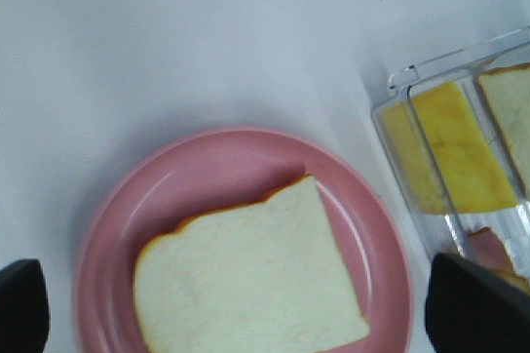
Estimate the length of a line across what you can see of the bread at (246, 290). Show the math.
Physical size ≈ 12.9 cm
Opposite edges: (141, 330), (340, 255)
Apparent size = sqrt((340 - 141)^2 + (330 - 255)^2) = 213 px
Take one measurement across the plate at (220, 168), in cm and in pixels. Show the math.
Physical size ≈ 20.6 cm
Opposite edges: (77, 272), (407, 272)
Apparent size = 407 - 77 = 330 px
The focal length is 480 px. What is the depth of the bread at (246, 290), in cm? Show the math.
Distance from the camera = focal length * physical size / apparent size = 480 * 12.9 / 213 = 29.1 cm
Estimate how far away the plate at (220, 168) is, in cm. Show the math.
Distance from the camera = focal length * physical size / apparent size = 480 * 20.6 / 330 = 30.0 cm
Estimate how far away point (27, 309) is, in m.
0.109
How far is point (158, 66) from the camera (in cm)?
31.9
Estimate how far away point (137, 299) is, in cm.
26.9
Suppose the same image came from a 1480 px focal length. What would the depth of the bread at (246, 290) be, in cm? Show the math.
Distance from the camera = focal length * physical size / apparent size = 1480 * 12.9 / 213 = 89.6 cm
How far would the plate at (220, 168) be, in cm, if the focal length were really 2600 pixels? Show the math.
Distance from the camera = focal length * physical size / apparent size = 2600 * 20.6 / 330 = 162.3 cm
